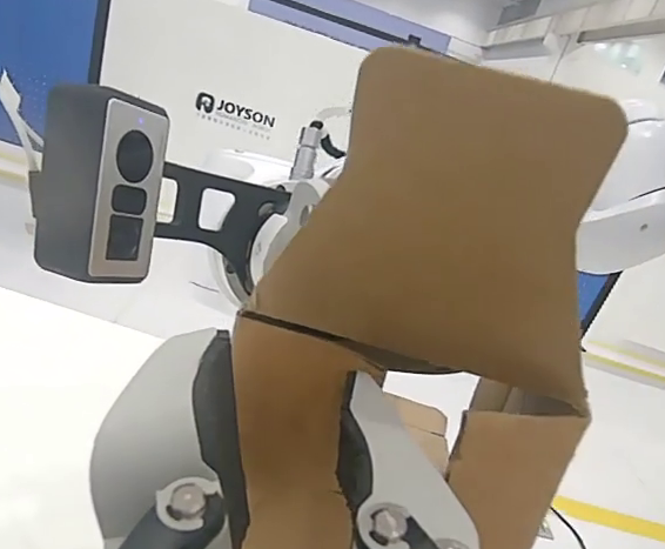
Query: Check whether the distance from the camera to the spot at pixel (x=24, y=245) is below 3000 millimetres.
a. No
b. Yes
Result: b.
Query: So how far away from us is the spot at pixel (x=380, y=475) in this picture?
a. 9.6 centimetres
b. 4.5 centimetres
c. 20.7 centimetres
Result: a.
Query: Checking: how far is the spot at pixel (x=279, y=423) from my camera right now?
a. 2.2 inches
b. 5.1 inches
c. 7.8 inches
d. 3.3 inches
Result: b.
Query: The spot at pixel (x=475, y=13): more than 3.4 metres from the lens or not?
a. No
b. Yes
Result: b.
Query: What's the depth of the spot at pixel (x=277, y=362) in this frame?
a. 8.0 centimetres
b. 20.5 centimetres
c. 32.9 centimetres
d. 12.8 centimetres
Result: d.
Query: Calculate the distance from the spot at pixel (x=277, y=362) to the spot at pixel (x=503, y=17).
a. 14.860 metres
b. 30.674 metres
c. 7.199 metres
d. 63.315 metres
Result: c.
